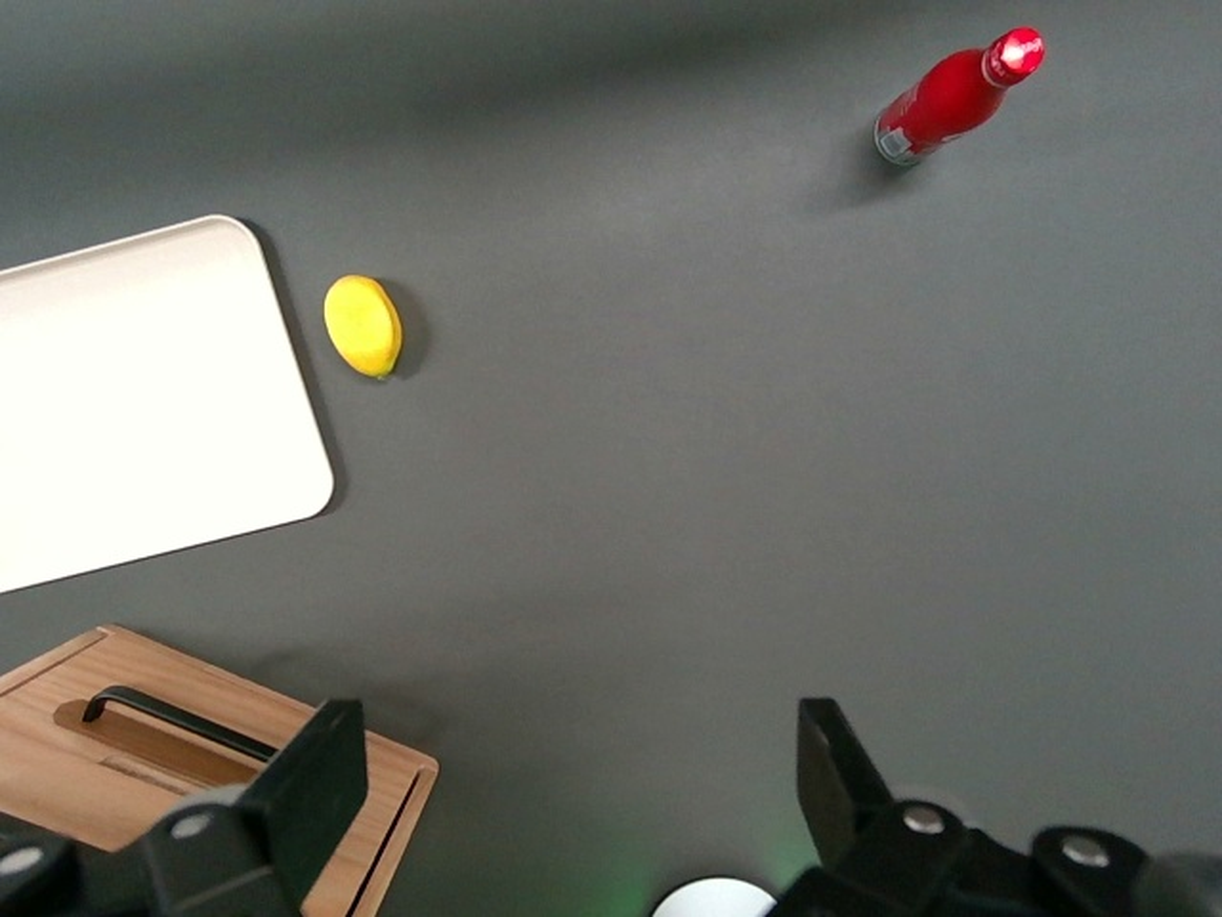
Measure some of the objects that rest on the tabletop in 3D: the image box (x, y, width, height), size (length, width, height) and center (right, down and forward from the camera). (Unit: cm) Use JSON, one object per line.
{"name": "red bottle", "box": [874, 27, 170, 139], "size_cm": [4.6, 4.3, 18.8], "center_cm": [22.9, -24.5, 51.8]}
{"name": "yellow lemon", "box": [325, 275, 78, 103], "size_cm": [8.0, 5.2, 4.4], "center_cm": [-20.1, -11.1, 61.5]}

